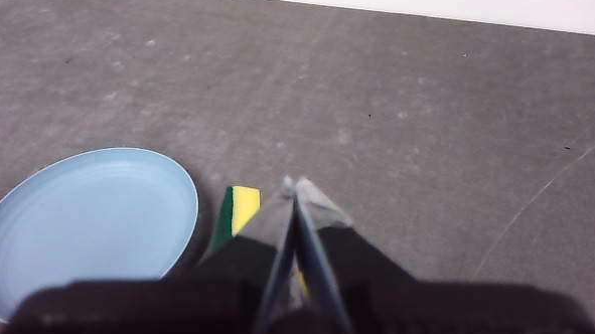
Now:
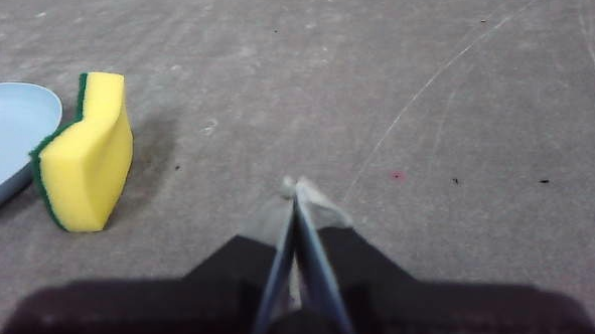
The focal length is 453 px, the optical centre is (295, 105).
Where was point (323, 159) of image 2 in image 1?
hidden
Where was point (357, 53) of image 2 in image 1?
[447, 164]
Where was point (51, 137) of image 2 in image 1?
hidden
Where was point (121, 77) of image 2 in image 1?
[258, 194]
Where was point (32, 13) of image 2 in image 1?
[142, 39]
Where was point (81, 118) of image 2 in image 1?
hidden
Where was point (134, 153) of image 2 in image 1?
hidden
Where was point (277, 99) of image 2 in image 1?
[374, 208]
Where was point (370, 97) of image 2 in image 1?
[459, 225]
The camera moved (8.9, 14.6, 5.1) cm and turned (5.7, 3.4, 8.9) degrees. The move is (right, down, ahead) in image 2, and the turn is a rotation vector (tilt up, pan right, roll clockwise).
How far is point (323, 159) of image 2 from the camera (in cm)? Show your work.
Same point in image 1: hidden, so can't triangulate
Estimated depth ≈ 33.1 cm
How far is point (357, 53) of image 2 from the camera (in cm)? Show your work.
Same point in image 1: (447, 164)
Lens distortion: small
Corrected for the turn = (447, 164) rotated by (-5.7, -3.4, -8.9) degrees = (431, 187)
Disparity in y = 187 − 53 = 134 px
Pixels from centre = 187 − 105 = 82 px
Depth = (focal length × move down − pixels from centre × move ahead) / disparity = (453 × 14.6 − 82 × 5.1) / 134 = (6613.8 − 418.2) / 134 = 6195.6 / 134 = 46.2 cm
